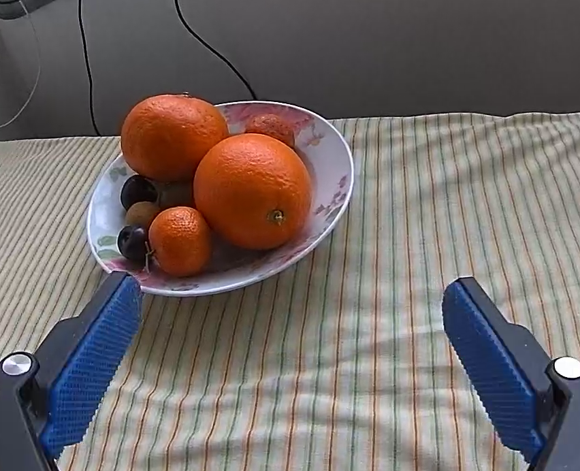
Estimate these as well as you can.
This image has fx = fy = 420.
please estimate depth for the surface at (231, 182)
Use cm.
Maybe 20.7 centimetres.
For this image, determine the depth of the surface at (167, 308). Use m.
Estimated at 0.239 metres.
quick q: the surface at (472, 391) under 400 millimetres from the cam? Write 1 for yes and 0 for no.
1
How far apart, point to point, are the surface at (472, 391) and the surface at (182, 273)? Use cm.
Close to 15.6 centimetres.
